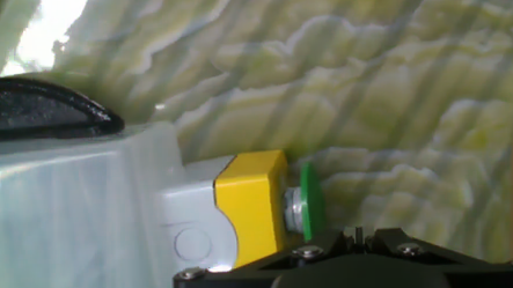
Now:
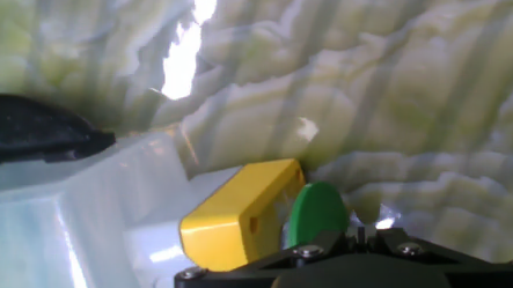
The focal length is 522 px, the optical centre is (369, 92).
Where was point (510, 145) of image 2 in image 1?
[444, 144]
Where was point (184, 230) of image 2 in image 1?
[219, 185]
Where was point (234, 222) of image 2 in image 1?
[265, 178]
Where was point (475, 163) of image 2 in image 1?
[419, 158]
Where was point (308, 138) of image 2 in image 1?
[294, 134]
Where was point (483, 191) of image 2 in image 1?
[423, 179]
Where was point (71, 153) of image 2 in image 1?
[92, 129]
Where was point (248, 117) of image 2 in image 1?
[244, 116]
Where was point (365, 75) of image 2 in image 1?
[346, 88]
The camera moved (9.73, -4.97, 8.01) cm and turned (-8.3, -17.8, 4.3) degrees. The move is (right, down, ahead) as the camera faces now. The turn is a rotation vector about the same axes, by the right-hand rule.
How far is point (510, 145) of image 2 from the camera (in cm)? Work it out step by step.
Match in image 1: (444, 144)
Lens distortion: small
With the camera's turn undone = (444, 144) rotated by (8.3, 17.8, -4.3) degrees = (624, 56)
Shift in x = 624 - 510 = 114 px
Pixels from centre = 624 - 369 = 255 px
Depth = (focal length × move right - pixels from centre × move ahead) / shift = (522 × 9.73 - 255 × 8.01) / 114 = (5079.06 - 2042.55) / 114 = 3036.51 / 114 = 26.6 cm
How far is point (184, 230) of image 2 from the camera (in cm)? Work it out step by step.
Match in image 1: (219, 185)
Lens distortion: small
With the camera's turn undone = (219, 185) rotated by (8.3, 17.8, -4.3) degrees = (390, 110)
Shift in x = 390 - 184 = 206 px
Pixels from centre = 390 - 369 = 21 px
Depth = (focal length × move right - pixels from centre × move ahead) / shift = (522 × 9.73 - 21 × 8.01) / 206 = (5079.06 - 168.21) / 206 = 4910.85 / 206 = 23.8 cm
